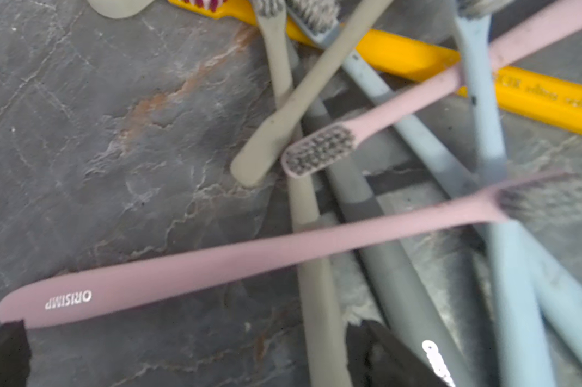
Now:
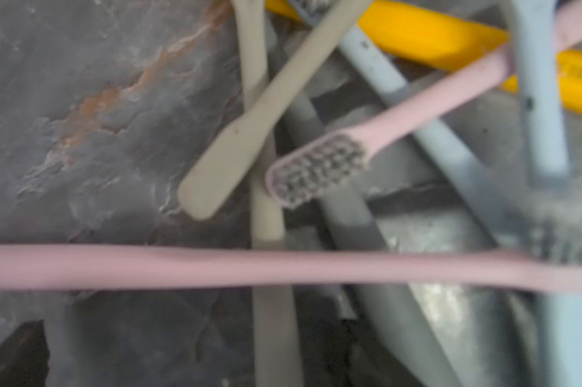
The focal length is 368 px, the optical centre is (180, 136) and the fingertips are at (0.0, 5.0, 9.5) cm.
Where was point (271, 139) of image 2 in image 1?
[298, 130]
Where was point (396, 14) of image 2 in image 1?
[381, 40]
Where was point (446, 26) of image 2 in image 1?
[417, 49]
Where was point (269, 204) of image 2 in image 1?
[297, 181]
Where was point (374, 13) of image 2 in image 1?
[366, 39]
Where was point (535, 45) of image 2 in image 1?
[475, 59]
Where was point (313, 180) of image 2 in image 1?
[316, 156]
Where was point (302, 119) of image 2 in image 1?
[316, 116]
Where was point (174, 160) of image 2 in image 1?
[209, 148]
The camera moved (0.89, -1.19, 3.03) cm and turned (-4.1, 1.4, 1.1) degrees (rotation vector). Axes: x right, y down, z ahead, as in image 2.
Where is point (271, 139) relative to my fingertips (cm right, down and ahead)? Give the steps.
Same point in image 1: (298, 130)
Lens distortion: small
Without the rotation = (298, 130) rotated by (4.1, -1.4, -1.1) degrees = (288, 102)
Parallax in y = 102 - 139 = -37 px
Pixels from centre = 102 - 136 = -34 px
Depth = (focal length * move down - pixels from centre * move ahead) / parallax = (368 * (-1.19) - (-34) * 3.03) / (-37) = (-437.92 - (-103.02)) / (-37) = -334.9 / (-37) = 9.1 cm
Right of the camera = (x - centre x) * depth / focal length = (271 - 180) * 9.1 / 368 = 2.3 cm
Down from the camera = (y - centre y) * depth / focal length = (139 - 136) * 9.1 / 368 = 0.1 cm
From the fingertips = (right, down, depth) - fingertips = (2.3, 0.1, 9.1) - (0.0, 5.0, 9.5) = (2.3, -4.9, -0.4) cm
Between the fingers? no
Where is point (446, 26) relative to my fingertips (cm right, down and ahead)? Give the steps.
Same point in image 1: (417, 49)
Lens distortion: small
Without the rotation = (417, 49) rotated by (4.1, -1.4, -1.1) degrees = (407, 18)
Parallax in x = 407 - 446 = -39 px
Pixels from centre = 407 - 180 = 227 px
Depth = (focal length * move right - pixels from centre * move ahead) / parallax = (368 * 0.89 - 227 * 3.03) / (-39) = (327.52 - 687.81) / (-39) = -360.29 / (-39) = 9.2 cm
Right of the camera: about 6.7 cm
Down from the camera: about -2.6 cm
From the fingertips = (right, down, depth) - fingertips = (6.7, -2.6, 9.2) - (0.0, 5.0, 9.5) = (6.7, -7.6, -0.3) cm
Between the fingers? no
